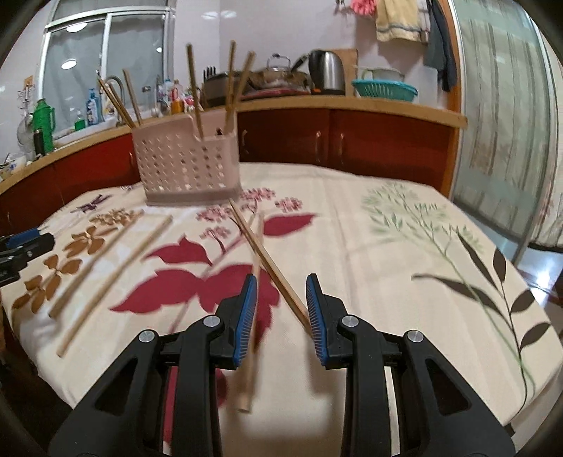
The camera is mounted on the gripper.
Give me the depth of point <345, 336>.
7.2 cm
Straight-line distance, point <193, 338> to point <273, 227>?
20.6 cm
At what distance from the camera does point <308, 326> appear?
14.1 cm
